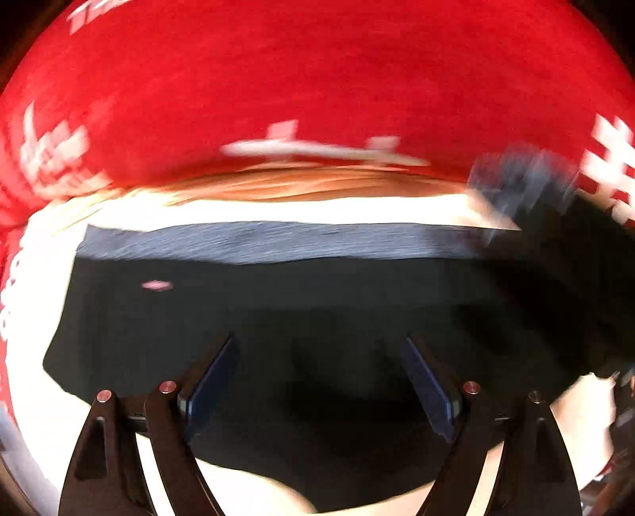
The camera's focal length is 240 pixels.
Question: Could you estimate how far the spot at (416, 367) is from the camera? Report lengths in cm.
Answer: 11 centimetres.

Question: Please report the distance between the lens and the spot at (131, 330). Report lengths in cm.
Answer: 18 centimetres.

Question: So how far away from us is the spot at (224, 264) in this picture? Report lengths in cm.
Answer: 21 centimetres.

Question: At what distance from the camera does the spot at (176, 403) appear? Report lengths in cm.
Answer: 7 centimetres.

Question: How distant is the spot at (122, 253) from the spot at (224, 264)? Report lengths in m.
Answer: 0.13 metres.

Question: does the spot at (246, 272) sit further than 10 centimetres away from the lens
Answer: Yes.

